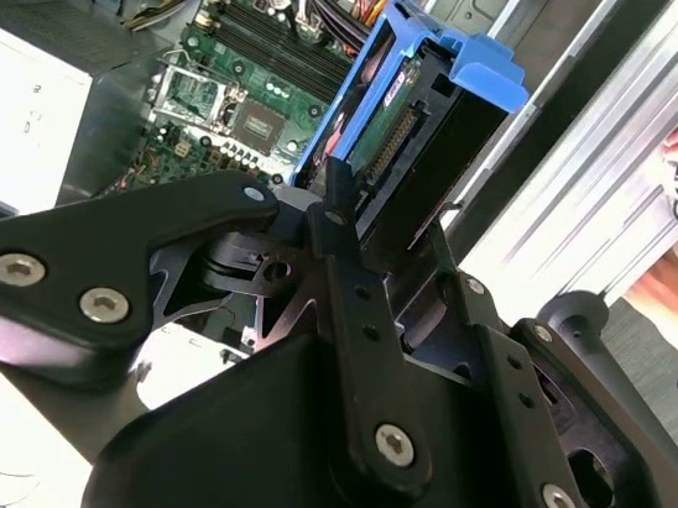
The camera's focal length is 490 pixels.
Question: Is the disk at pixel <406, 135> more than 6.1 cm from where the picture was taken? Answer yes or no.
Answer: Yes.

Question: What depth would a depth sensor at the camera report for the surface at <244, 24>?
Answer: Roughly 39.4 cm.

Question: Depth-wise, which is further back, the surface at <646, 173> or the surface at <238, 351>?
Answer: The surface at <646, 173>.

Question: What's the distance from my viewpoint to the surface at <345, 174>?
Answer: Roughly 14.3 cm.

Question: Now find how far the disk at pixel <406, 135> is from the surface at <238, 351>.
Answer: Roughly 28.4 cm.

Question: what depth is the surface at <484, 42> at
Answer: Roughly 12.2 cm.

Question: Which has the larger depth value, the surface at <345, 52> or the surface at <468, 71>?
Answer: The surface at <345, 52>.

